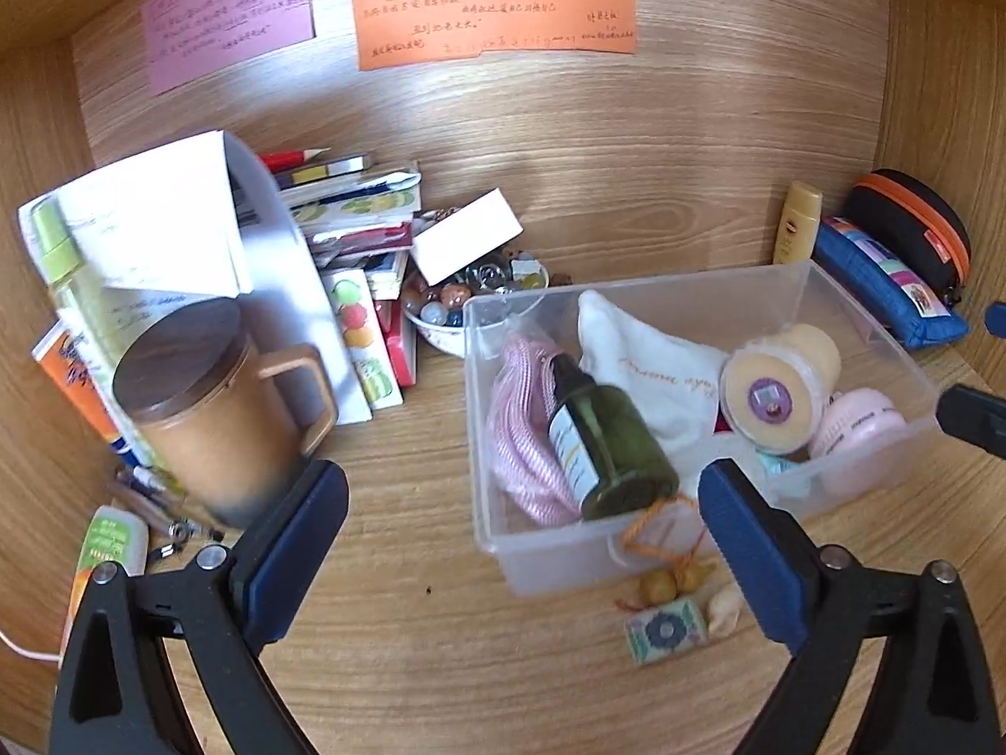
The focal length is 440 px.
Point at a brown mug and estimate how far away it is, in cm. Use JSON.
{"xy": [194, 383], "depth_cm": 15.9}
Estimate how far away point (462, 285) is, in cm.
29.2
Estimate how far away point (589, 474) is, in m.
0.16
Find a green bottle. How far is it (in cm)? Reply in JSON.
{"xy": [615, 464], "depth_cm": 15.5}
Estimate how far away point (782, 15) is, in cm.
26.8
